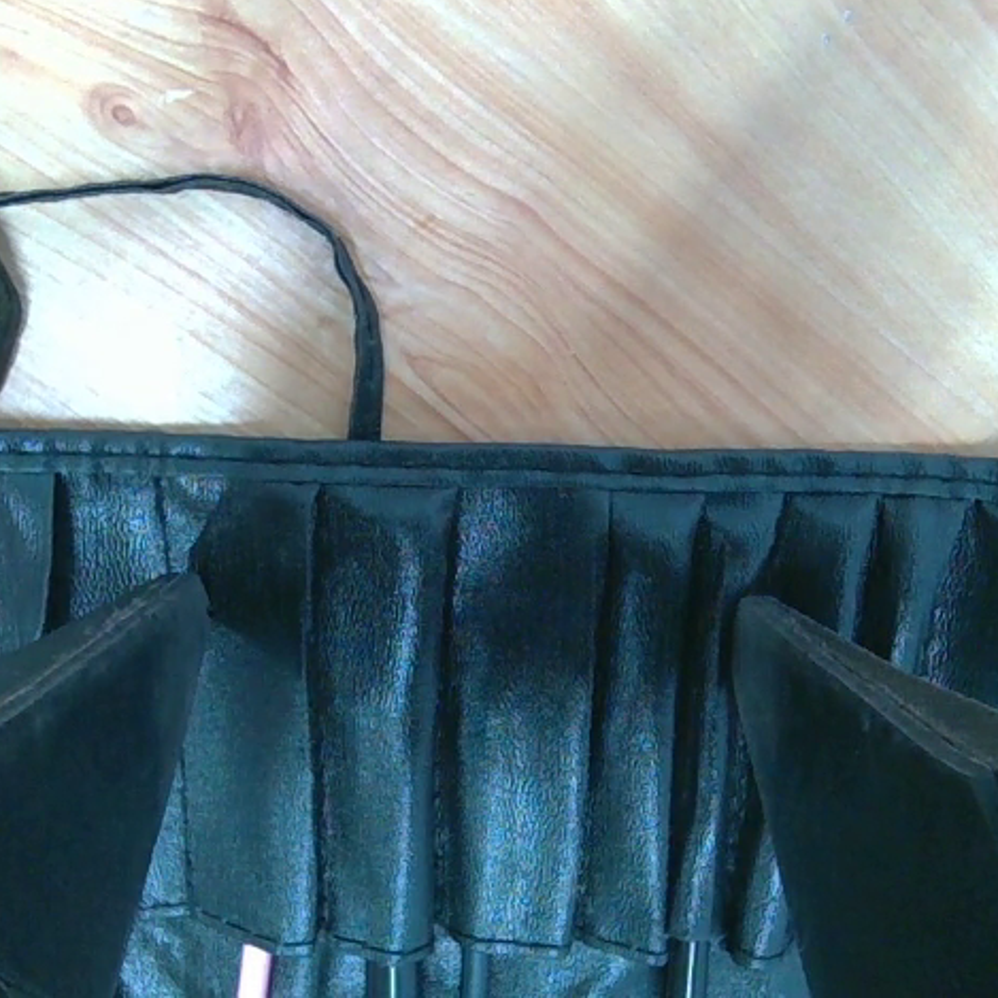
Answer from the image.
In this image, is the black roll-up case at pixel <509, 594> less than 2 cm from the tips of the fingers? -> yes
